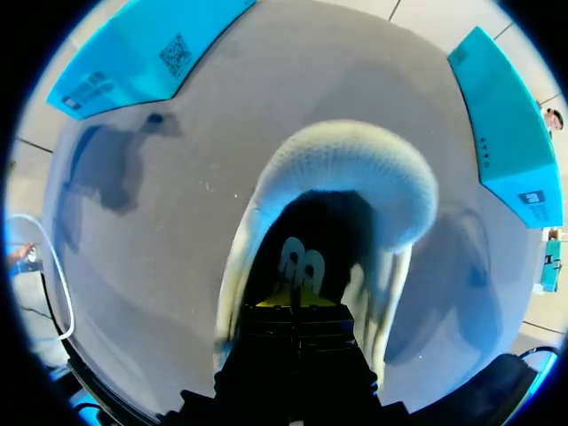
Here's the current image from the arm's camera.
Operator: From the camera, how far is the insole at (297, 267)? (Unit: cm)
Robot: Looks like 11.5 centimetres.
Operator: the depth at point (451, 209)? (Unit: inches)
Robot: About 6.2 inches from the camera.
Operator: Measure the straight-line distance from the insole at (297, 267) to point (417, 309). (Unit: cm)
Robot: The distance is about 15.0 centimetres.
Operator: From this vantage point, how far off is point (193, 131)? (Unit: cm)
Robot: Maybe 14.8 centimetres.
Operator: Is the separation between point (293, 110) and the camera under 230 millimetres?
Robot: Yes.
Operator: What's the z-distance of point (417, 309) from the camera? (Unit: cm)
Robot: 15.3 centimetres or so.
